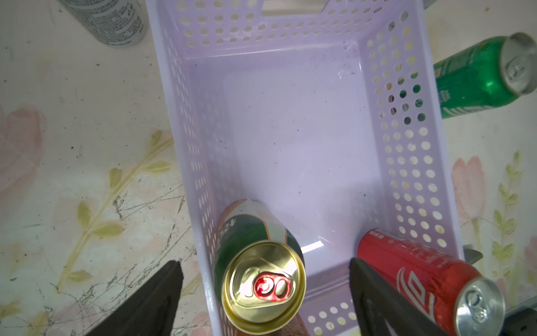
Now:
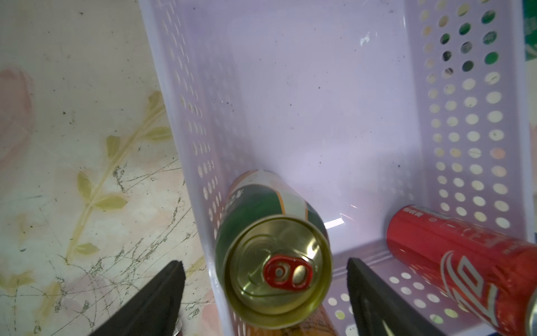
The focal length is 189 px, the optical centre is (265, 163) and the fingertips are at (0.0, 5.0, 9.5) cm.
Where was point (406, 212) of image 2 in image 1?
[371, 235]
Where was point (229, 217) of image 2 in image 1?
[226, 243]
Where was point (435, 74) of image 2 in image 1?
[386, 122]
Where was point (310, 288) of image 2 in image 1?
[290, 298]
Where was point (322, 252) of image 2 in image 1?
[298, 269]
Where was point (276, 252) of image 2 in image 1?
[262, 270]
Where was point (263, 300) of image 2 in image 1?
[253, 311]
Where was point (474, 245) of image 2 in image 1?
[419, 262]
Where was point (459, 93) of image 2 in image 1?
[403, 137]
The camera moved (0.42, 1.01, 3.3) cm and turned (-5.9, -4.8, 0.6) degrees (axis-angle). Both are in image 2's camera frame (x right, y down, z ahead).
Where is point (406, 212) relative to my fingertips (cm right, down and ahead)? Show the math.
Same point in image 1: (371, 235)
Lens distortion: small, but non-square pixels can throw off triangulation
Depth by eye ≈ 21.2 cm
Right of the camera ≈ 15.9 cm
Down from the camera ≈ 5.1 cm
From the fingertips = (right, down, depth) - fingertips = (15.9, 5.1, 21.2) - (0.0, 5.0, 9.5) = (15.9, 0.1, 11.7) cm
Between the fingers? no
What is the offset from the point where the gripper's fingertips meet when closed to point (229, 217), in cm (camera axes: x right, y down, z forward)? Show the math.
Same point in image 1: (226, 243)
Lens distortion: small
With the camera's turn undone = (226, 243) rotated by (5.9, 4.8, -0.6) degrees = (244, 220)
Parallax in x = 244 - 229 = 15 px
Pixels from centre = 244 - 265 = -21 px
Depth = (focal length × move right - pixels from centre × move ahead) / parallax = (189 × 0.42 - (-21) × 3.3) / 15 = (79.38 - (-69.3)) / 15 = 148.68 / 15 = 9.9 cm
Right of the camera ≈ -1.9 cm
Down from the camera ≈ 2.6 cm
From the fingertips = (right, down, depth) - fingertips = (-1.9, 2.6, 9.9) - (0.0, 5.0, 9.5) = (-1.9, -2.4, 0.4) cm
Between the fingers? no
